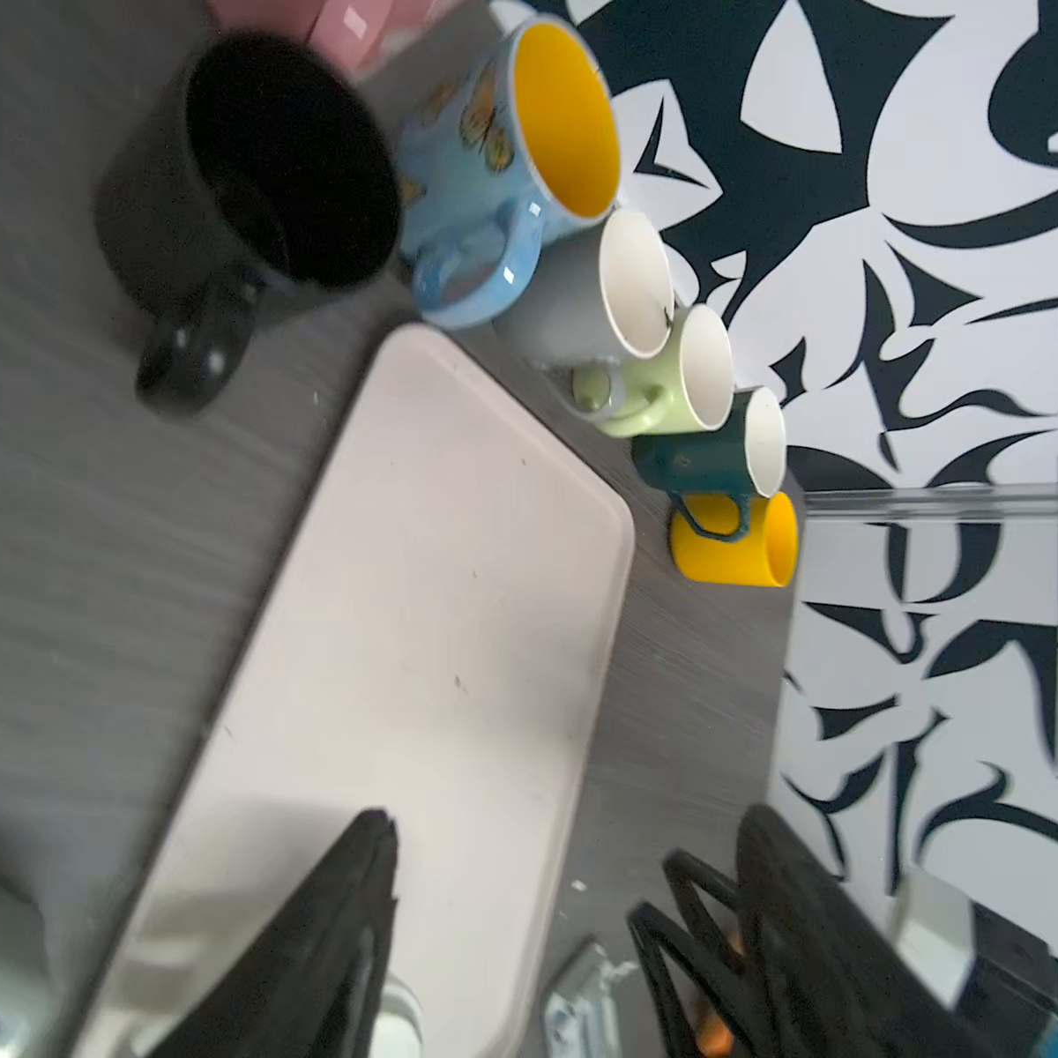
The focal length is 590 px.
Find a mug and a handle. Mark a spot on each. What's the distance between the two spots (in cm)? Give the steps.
Mug: at (506, 145), depth ≈ 26.1 cm
Handle: at (453, 314), depth ≈ 29.9 cm
Offset across the image ≈ 6.5 cm
Depth offset = 29.9 - 26.1 = 3.8 cm
Total distance = √(offset across the image² + depth offset²) = √(6.5² + 3.8²) = 7.5 cm
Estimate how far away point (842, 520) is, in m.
0.93
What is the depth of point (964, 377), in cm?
64.4
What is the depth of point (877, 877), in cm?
72.4
